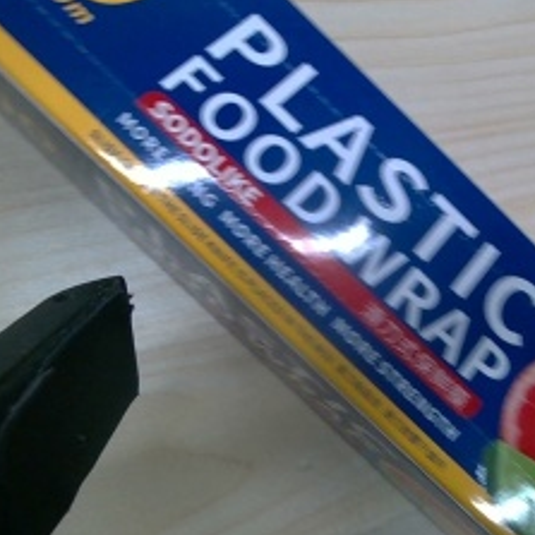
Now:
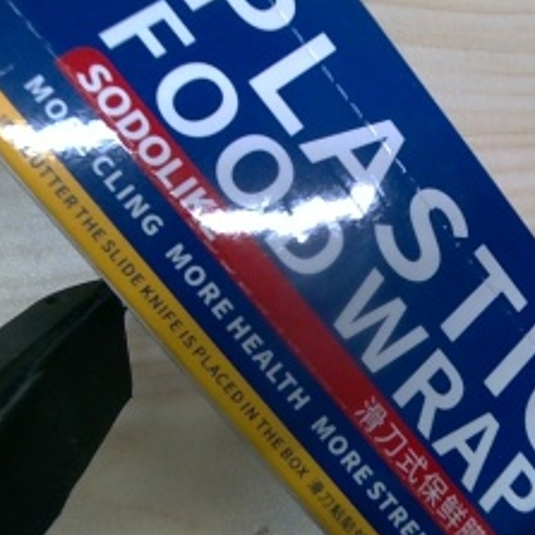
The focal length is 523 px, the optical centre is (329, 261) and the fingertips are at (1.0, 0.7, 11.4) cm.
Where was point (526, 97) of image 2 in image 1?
[477, 96]
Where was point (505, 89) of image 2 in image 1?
[458, 93]
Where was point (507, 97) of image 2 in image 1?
[461, 98]
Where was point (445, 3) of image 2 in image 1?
[400, 32]
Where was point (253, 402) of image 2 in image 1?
[290, 313]
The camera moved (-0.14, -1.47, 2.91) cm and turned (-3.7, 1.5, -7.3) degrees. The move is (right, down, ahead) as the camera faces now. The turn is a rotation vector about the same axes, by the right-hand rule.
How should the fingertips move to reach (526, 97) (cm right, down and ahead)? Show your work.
Same point in image 1: (477, 96)
Lens distortion: small
With the camera's turn undone = (477, 96) rotated by (3.7, -1.5, 7.3) degrees = (488, 79)
Parallax in x = 488 - 526 = -38 px
Pixels from centre = 488 - 329 = 159 px
Depth = (focal length × move right - pixels from centre × move ahead) / parallax = (523 × (-0.14) - 159 × 2.91) / (-38) = (-73.22 - 462.69) / (-38) = -535.91 / (-38) = 14.1 cm
Right of the camera = (x - centre x) × depth / focal length = (526 - 329) × 14.1 / 523 = 5.3 cm
Down from the camera = (y - centre y) × depth / focal length = (97 - 261) × 14.1 / 523 = -4.4 cm
Offset = (right, down, depth) - fingertips = (5.3, -4.4, 14.1) - (1.0, 0.7, 11.4) = (4.3, -5.1, 2.7) cm
Between the fingers? no
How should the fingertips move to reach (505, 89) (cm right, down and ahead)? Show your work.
Same point in image 1: (458, 93)
Lens distortion: small
With the camera's turn undone = (458, 93) rotated by (3.7, -1.5, 7.3) degrees = (469, 74)
Parallax in x = 469 - 505 = -36 px
Pixels from centre = 469 - 329 = 140 px
Depth = (focal length × move right - pixels from centre × move ahead) / parallax = (523 × (-0.14) - 140 × 2.91) / (-36) = (-73.22 - 407.4) / (-36) = -480.62 / (-36) = 13.4 cm
Right of the camera = (x - centre x) × depth / focal length = (505 - 329) × 13.4 / 523 = 4.5 cm
Down from the camera = (y - centre y) × depth / focal length = (89 - 261) × 13.4 / 523 = -4.4 cm
Offset = (right, down, depth) - fingertips = (4.5, -4.4, 13.4) - (1.0, 0.7, 11.4) = (3.5, -5.1, 2.0) cm
Between the fingers? no
